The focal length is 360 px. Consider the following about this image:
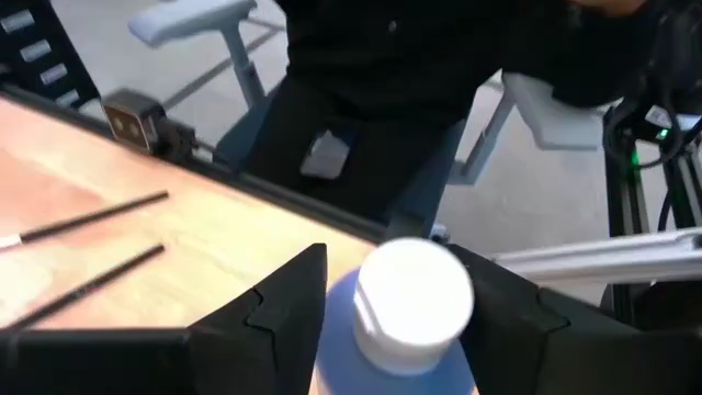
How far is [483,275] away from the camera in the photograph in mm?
81

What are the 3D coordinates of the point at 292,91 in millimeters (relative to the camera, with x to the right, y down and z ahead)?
(-135, -240, 779)

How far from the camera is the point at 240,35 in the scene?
2.651 feet

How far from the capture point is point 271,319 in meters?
0.063

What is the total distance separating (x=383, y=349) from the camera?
0.077 m

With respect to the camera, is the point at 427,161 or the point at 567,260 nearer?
the point at 567,260

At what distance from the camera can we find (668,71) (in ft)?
1.021

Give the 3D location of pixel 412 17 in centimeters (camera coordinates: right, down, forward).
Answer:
(9.6, -29.8, 57.3)

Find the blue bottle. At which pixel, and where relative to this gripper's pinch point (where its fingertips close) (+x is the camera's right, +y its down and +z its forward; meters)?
[408, 318], offset (0.001, 0.006, -0.034)

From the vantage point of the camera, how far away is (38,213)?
0.288m

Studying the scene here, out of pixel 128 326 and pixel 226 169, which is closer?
pixel 128 326

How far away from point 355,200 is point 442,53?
0.297 metres

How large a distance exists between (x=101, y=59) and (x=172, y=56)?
374 millimetres

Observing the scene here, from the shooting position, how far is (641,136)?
1.160 ft

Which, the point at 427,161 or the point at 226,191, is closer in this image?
the point at 226,191

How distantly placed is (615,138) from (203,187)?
411mm

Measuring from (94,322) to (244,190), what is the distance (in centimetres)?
14.3

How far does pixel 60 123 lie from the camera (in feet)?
1.190
